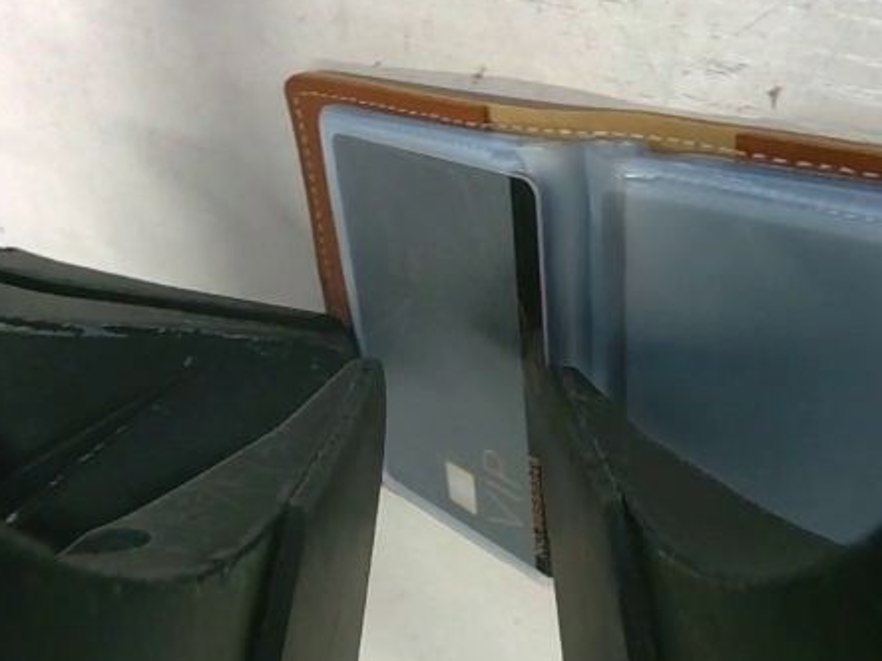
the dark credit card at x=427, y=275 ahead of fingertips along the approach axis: 27 mm.
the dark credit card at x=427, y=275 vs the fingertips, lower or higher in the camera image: Higher.
